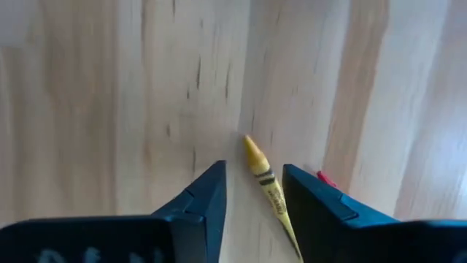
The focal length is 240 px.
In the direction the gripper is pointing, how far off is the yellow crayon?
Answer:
0.7 cm
